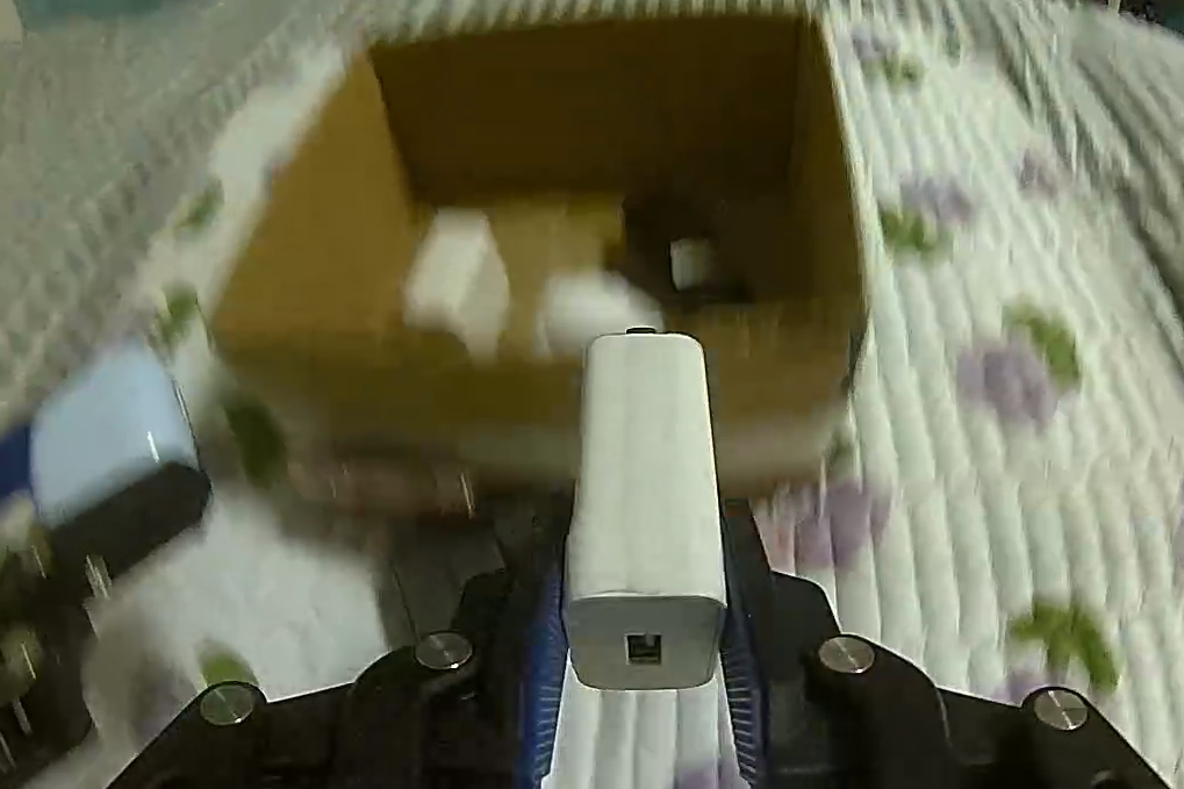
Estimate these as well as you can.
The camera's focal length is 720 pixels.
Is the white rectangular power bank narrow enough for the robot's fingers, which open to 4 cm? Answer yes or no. Yes
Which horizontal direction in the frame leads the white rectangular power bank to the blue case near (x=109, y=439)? Left
